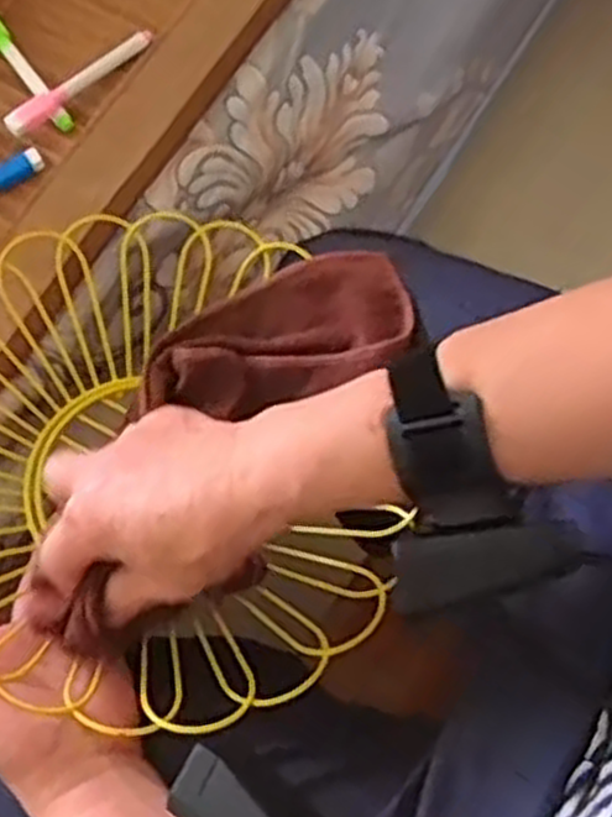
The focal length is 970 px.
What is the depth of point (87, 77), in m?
0.604
